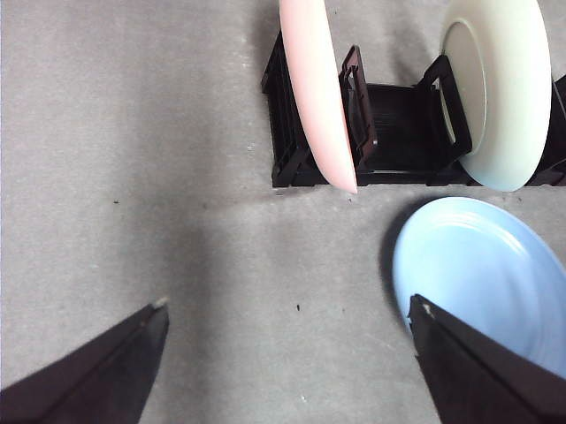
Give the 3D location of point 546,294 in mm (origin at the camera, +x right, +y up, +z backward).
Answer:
(267, -85, -418)

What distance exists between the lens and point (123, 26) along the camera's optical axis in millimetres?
403

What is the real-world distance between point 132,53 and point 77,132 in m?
0.100

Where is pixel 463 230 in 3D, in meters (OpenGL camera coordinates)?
(0.183, -0.018, -0.423)

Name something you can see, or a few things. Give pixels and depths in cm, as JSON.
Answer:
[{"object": "blue plate", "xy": [482, 265], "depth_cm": 41.9}, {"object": "white plate", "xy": [504, 87], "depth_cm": 29.3}, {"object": "rack", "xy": [398, 132], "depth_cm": 44.3}, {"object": "pink plate", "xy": [316, 97], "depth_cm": 25.1}]

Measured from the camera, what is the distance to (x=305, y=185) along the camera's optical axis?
1.300ft

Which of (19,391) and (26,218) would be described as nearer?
(19,391)

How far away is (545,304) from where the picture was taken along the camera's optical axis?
41.7cm

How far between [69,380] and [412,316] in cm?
8.8

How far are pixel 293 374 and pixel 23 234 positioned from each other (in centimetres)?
24.3

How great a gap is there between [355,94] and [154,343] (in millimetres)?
363

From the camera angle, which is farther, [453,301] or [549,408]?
[453,301]

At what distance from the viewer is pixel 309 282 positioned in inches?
14.44

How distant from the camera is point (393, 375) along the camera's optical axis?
0.359m

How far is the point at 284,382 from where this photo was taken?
33.2cm

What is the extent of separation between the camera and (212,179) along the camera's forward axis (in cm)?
37.4

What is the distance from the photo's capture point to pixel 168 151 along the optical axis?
14.63 inches
